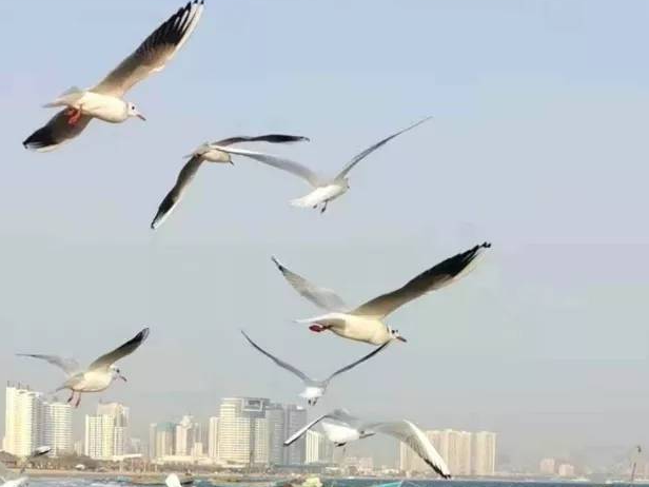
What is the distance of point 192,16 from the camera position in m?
13.2

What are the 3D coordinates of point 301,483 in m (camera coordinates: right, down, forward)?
(-1.16, 12.19, 74.58)

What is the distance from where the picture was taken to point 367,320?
12721 mm

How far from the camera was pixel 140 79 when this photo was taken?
1325cm

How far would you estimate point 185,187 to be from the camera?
14.1 meters

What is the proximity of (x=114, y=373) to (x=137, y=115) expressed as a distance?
454cm

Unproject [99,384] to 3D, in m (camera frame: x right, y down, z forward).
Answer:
(-2.57, 1.61, 16.69)

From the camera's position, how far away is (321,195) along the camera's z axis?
13.4 metres

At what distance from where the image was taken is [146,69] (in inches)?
518

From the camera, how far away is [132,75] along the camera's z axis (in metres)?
13.2

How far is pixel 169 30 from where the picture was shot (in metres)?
13.0

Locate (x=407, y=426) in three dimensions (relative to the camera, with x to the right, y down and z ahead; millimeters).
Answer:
(714, 1580, 12697)

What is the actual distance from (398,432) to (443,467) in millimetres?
763

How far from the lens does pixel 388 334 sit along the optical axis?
12891mm
